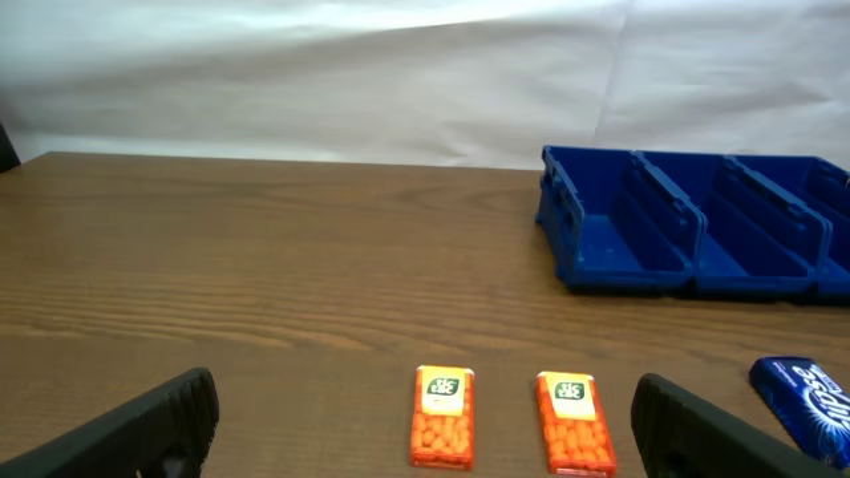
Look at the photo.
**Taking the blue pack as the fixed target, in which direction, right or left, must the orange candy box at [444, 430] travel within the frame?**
right

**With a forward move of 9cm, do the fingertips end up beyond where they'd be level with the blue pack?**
nope

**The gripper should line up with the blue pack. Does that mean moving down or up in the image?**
down

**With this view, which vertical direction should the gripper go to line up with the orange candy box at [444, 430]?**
down

